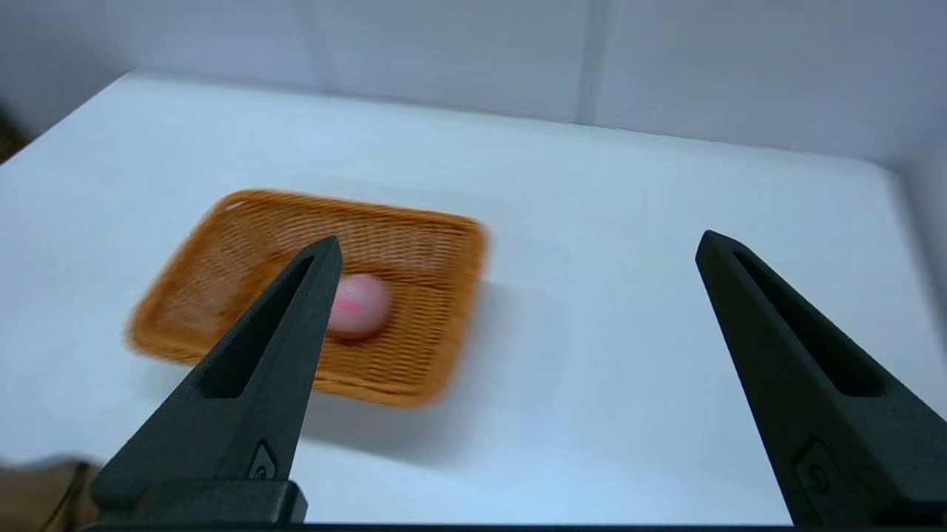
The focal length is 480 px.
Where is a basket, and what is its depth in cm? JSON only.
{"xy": [244, 244], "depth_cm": 52.4}
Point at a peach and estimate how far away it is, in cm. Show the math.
Location: (362, 304)
Edges: (354, 339), (368, 275)
Size in the image = √((368 − 354)² + (339 − 275)²) = 66 px
Real size ≈ 6.4 cm
Distance = focal length × real size ÷ size in the image = 480 × 6.4 ÷ 66 = 46.5 cm
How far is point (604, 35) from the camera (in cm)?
54.4
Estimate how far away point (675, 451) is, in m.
0.39
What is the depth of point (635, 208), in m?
0.56
